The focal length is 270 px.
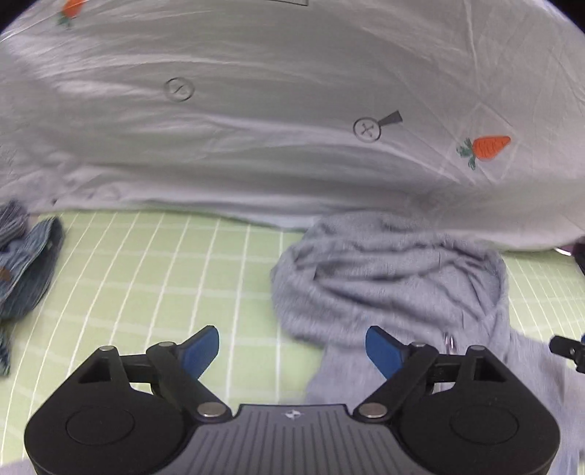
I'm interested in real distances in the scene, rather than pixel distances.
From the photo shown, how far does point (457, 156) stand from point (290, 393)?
28.9 cm

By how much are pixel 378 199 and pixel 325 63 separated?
168 millimetres

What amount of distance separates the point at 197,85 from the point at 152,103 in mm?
55

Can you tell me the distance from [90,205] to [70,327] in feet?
0.642

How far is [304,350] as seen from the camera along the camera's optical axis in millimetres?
221

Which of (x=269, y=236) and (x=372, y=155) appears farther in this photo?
(x=269, y=236)

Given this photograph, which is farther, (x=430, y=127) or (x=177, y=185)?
(x=177, y=185)

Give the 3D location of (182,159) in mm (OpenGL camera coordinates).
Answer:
(-124, 119, -272)

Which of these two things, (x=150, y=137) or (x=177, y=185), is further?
(x=177, y=185)

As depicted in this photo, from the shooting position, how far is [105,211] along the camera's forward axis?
315 mm

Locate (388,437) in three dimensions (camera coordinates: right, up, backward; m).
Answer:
(0.022, -0.039, -0.049)

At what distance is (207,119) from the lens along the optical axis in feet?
0.772

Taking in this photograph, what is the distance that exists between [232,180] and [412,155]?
20.0 cm

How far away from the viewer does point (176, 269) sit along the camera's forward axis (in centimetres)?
26.5

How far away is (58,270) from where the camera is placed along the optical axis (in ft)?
0.790

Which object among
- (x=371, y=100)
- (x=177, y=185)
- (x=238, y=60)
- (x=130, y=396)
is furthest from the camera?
(x=177, y=185)

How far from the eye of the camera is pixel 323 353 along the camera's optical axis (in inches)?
8.57

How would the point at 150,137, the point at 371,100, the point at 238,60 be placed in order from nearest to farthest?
the point at 238,60 < the point at 371,100 < the point at 150,137

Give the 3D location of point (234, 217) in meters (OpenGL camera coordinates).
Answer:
(-0.069, 0.058, -0.321)

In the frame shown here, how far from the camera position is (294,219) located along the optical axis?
319 millimetres

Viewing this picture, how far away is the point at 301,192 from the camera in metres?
0.304

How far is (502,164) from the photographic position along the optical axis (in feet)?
0.757

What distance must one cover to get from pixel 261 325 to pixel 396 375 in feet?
0.554
